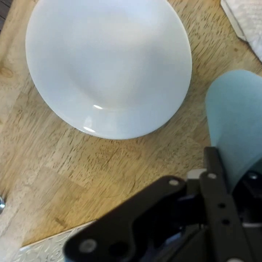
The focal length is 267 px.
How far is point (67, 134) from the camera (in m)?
0.341
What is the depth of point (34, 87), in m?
0.314
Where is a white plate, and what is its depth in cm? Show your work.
Location: (111, 69)
Endpoints: (29, 70), (191, 70)
Size in the image = 191 − 29 = 162 px
Real size ≈ 17.6 cm
Distance = focal length × real size / size in the image = 267 × 17.6 / 162 = 29.0 cm
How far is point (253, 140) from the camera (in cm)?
12.5
